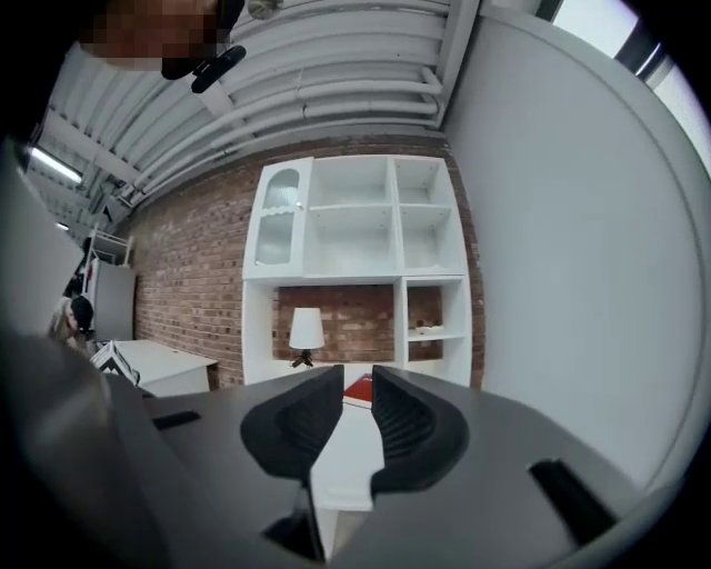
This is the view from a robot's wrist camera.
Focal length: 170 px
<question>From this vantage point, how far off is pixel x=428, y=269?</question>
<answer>66.8 centimetres</answer>
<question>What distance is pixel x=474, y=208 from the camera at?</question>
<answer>97.7 centimetres</answer>
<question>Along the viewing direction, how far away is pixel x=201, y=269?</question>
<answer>106.2 centimetres</answer>
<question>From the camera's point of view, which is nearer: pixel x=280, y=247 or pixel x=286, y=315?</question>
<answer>pixel x=280, y=247</answer>
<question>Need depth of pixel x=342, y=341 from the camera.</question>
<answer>93.5 centimetres</answer>
